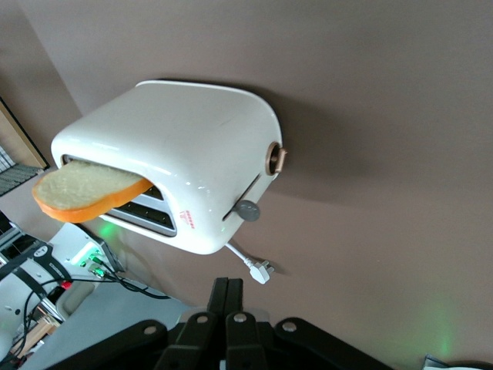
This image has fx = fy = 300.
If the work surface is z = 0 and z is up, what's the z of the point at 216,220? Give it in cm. 15.3
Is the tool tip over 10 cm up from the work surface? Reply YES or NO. YES
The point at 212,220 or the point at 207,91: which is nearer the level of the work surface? point at 207,91
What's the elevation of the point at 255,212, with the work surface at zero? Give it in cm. 13.1
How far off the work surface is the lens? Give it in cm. 30.1
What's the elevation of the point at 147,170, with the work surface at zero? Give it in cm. 16.1
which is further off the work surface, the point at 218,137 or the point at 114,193 point at 114,193
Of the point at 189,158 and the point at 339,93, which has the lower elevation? point at 339,93
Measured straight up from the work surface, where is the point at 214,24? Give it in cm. 0.0
